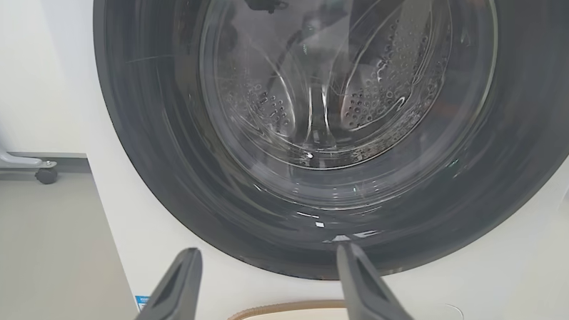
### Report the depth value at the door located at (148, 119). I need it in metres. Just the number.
0.378

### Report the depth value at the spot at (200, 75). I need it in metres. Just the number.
0.392

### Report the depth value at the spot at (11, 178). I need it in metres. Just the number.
1.076

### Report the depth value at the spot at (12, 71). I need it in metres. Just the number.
0.957

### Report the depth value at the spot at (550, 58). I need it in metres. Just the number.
0.353

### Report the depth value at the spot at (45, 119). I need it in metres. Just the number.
1.024

